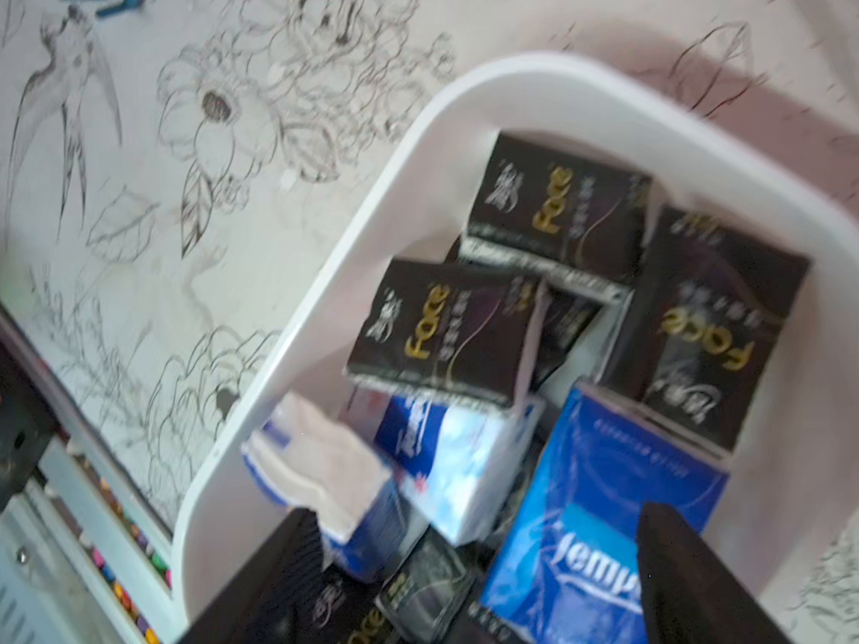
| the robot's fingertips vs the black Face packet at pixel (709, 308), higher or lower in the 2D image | lower |
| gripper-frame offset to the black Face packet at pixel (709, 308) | right by 70 mm, up by 2 mm, forward by 71 mm |
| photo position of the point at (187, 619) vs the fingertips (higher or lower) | lower |
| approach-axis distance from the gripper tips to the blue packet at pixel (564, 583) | 33 mm |
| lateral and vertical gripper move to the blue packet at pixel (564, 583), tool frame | right by 25 mm, down by 67 mm |
